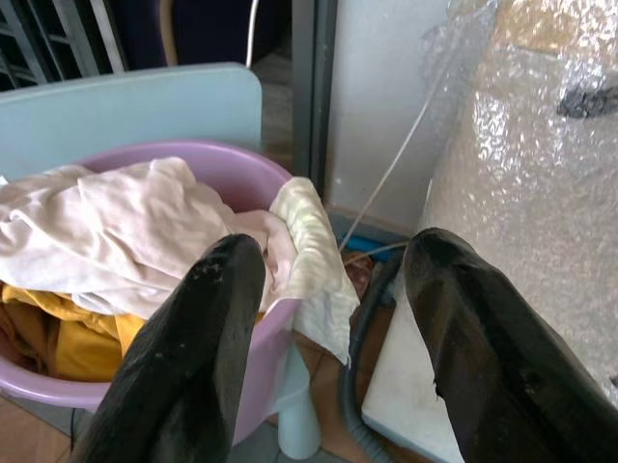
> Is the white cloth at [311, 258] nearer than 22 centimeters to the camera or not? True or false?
false
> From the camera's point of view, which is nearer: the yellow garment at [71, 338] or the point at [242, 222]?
the yellow garment at [71, 338]
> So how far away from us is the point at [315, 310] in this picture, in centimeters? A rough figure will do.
45 centimeters
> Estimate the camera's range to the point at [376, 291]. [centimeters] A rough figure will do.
94 centimeters
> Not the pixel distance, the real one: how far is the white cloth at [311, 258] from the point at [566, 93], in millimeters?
221 millimeters
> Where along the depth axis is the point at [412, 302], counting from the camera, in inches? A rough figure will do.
4 inches
